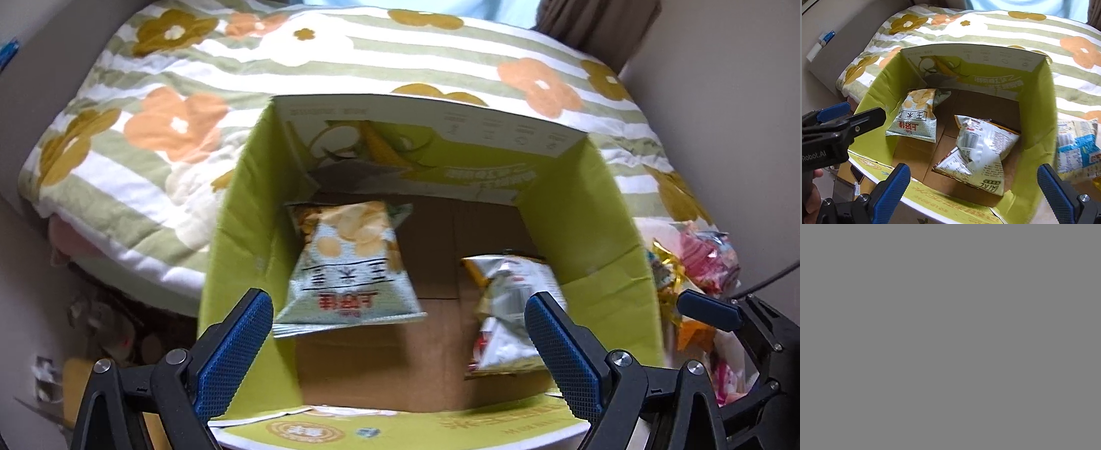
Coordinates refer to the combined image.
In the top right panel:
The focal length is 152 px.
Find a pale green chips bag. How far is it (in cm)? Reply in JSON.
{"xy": [915, 116], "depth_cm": 26.5}
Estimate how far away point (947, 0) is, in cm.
105.1
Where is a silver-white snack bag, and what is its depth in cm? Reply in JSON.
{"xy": [982, 148], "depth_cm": 20.2}
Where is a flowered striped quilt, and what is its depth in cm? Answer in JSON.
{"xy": [1070, 35], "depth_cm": 63.4}
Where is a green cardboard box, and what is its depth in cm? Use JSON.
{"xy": [1036, 126], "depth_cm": 20.4}
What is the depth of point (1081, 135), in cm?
20.2
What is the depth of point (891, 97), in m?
0.294
